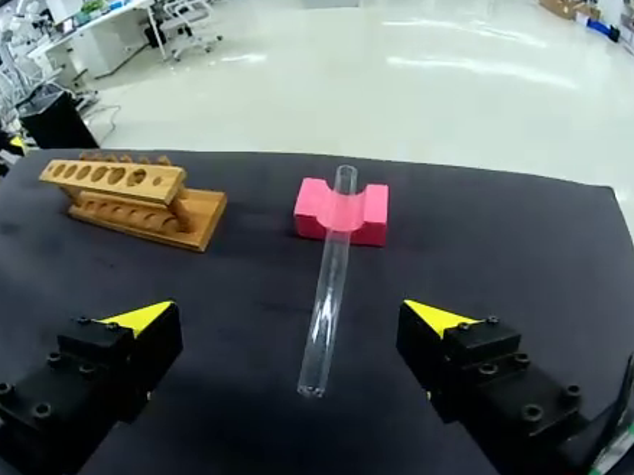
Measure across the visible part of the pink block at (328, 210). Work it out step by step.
Actual span: about 7.7 cm
Edge pixels: (295, 207), (385, 216)
Span in the image = sqrt((385 - 295)^2 + (216 - 207)^2) = 90 px
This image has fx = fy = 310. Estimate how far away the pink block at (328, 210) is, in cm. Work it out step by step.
Depth = focal length * actual span / span in the image = 310 * 7.7 / 90 = 26.5 cm
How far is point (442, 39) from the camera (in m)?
2.363
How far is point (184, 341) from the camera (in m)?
0.232
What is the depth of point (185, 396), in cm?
19.9
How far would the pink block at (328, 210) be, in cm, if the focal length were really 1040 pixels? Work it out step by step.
Depth = focal length * actual span / span in the image = 1040 * 7.7 / 90 = 89.0 cm
